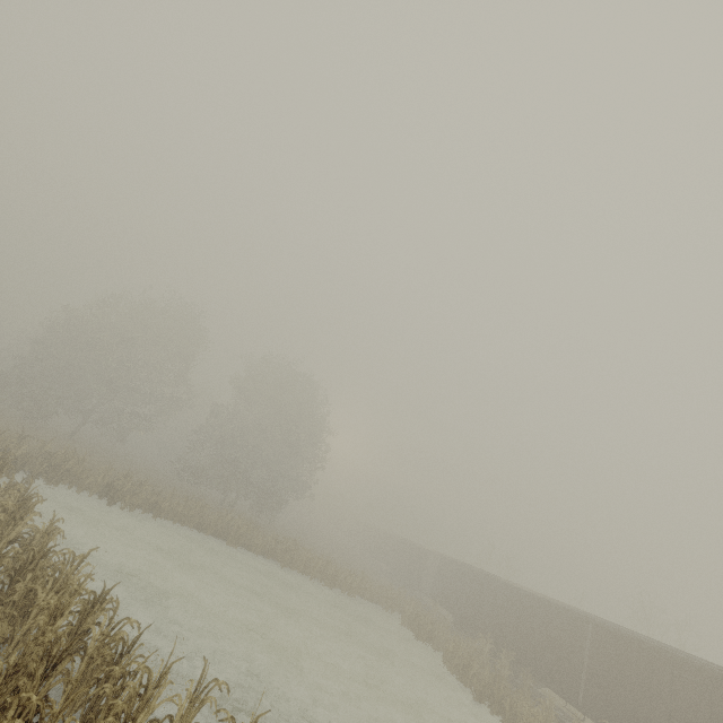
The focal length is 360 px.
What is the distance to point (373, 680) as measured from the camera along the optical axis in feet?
50.2

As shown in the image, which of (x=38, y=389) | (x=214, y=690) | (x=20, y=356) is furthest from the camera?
(x=20, y=356)

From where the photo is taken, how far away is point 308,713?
10.5 meters

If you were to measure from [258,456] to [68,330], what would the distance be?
75.8ft

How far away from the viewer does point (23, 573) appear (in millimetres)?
7727

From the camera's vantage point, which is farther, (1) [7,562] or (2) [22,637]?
(1) [7,562]

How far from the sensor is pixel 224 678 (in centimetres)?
1014

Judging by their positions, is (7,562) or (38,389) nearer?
(7,562)

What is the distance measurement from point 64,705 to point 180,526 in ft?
75.4

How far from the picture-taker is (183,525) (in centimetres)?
2462

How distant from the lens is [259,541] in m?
26.8

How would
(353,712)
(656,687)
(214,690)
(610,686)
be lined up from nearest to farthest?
(214,690), (353,712), (656,687), (610,686)

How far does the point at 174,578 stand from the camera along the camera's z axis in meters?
16.0

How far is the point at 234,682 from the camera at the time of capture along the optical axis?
33.3ft

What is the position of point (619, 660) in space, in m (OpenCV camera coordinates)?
(10.91, 12.63, 15.28)

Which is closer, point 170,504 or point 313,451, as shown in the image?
point 170,504

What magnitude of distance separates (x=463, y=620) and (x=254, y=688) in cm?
2143

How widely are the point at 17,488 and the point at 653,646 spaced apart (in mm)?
23951

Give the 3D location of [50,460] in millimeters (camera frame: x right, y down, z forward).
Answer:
(-17394, 5524, 20203)
